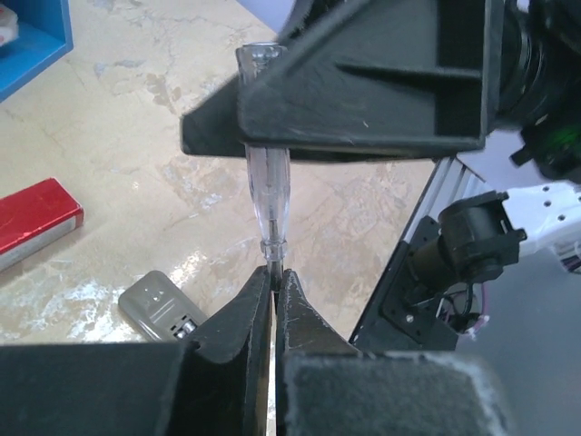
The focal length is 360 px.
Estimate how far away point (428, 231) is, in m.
0.53
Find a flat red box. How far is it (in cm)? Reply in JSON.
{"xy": [37, 218], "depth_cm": 29.0}
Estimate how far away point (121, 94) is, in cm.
44.2
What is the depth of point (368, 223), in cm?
50.6
